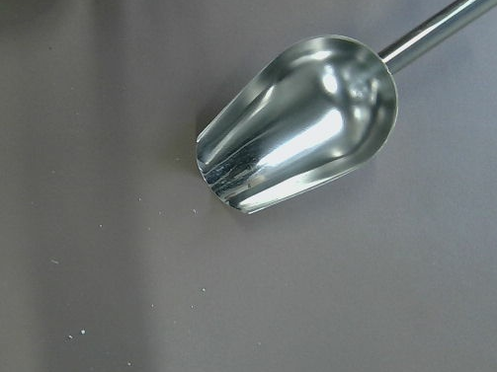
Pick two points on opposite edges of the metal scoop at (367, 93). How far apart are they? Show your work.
Physical size ≈ 8.0 cm
Opposite edges: (320, 37), (394, 125)
Size in the image = sqrt((394 - 320)^2 + (125 - 37)^2) = 115 px
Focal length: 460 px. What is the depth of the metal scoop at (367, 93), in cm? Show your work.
Depth = focal length * physical size / size in the image = 460 * 8.0 / 115 = 32.0 cm
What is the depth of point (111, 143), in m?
0.360
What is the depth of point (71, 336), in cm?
36.6
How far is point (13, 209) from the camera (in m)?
0.363
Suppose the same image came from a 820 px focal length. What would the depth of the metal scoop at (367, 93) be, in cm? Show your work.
Depth = focal length * physical size / size in the image = 820 * 8.0 / 115 = 57.0 cm
